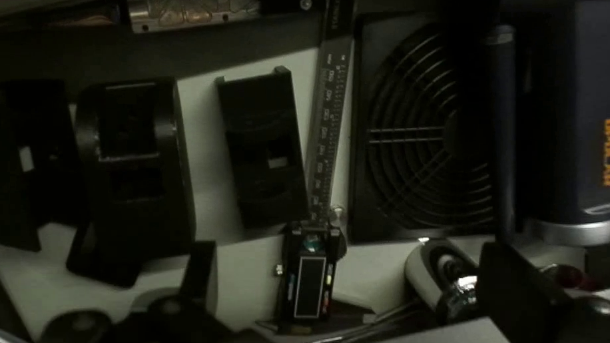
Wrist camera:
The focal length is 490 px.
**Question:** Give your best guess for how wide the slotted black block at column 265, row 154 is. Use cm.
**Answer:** approximately 3.5 centimeters

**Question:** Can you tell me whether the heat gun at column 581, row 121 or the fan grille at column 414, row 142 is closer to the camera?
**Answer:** the heat gun

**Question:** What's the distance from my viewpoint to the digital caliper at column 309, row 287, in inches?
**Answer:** approximately 11.3 inches

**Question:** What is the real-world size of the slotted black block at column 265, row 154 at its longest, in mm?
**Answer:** approximately 74 millimeters

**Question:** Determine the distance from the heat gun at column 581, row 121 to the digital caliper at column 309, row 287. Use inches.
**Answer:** approximately 6.3 inches

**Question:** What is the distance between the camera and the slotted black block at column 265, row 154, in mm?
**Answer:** approximately 239 millimeters

